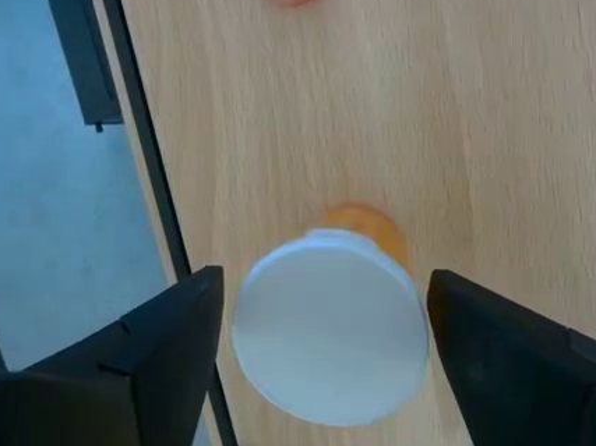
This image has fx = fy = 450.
Query: To get the tool pointing straight at the shelf board @ (507,123), which way do I go and by how much? Report lengths in cm.
Result: 6.0 centimetres to the right, 3.3 centimetres up
Query: Along the direction of approach, how far does the shelf board @ (507,123) lie ahead of the tips? Report lengths in cm.
Result: 4.9 centimetres
